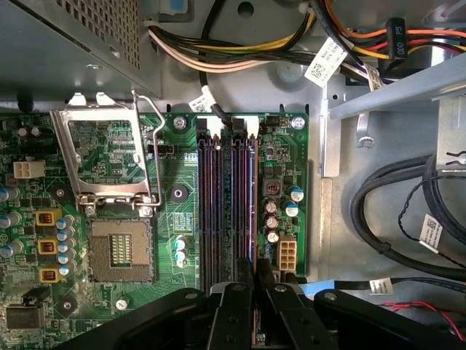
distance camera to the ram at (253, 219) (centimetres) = 16.9
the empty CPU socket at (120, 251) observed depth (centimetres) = 18.4
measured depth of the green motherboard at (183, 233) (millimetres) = 183
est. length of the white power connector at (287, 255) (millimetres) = 22
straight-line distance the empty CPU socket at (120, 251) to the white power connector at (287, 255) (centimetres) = 10.6
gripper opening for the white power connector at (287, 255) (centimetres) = 1.2
